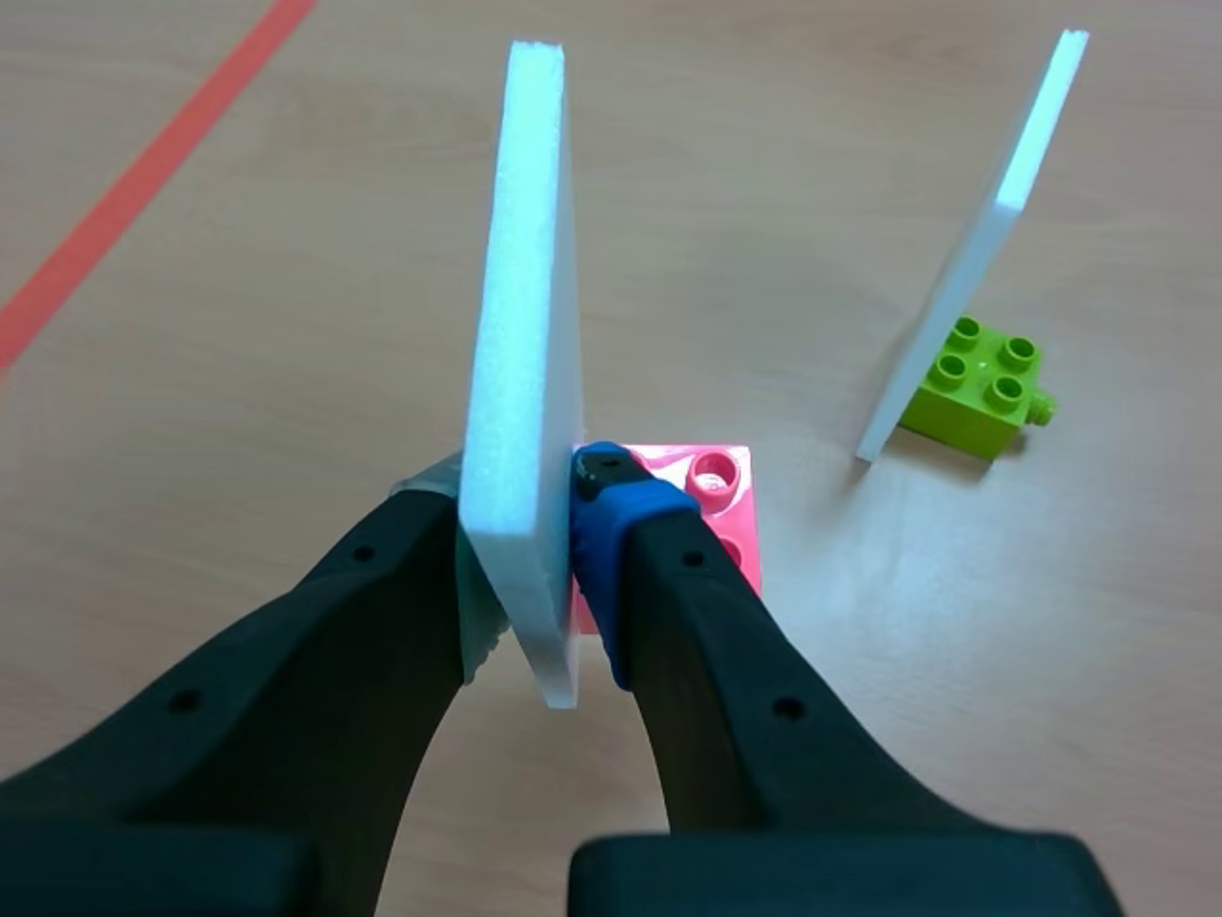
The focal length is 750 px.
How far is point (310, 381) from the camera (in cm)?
24.8
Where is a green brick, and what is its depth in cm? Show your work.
Pixel: (978, 392)
Edge pixels: (964, 449), (1010, 336)
Span in pixels = √((1010 - 964)² + (449 - 336)²) = 122 px
True span ≈ 3.6 cm
Depth = focal length · true span / span in pixels = 750 · 3.6 / 122 = 22.1 cm
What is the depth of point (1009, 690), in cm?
19.4
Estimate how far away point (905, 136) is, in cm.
30.9
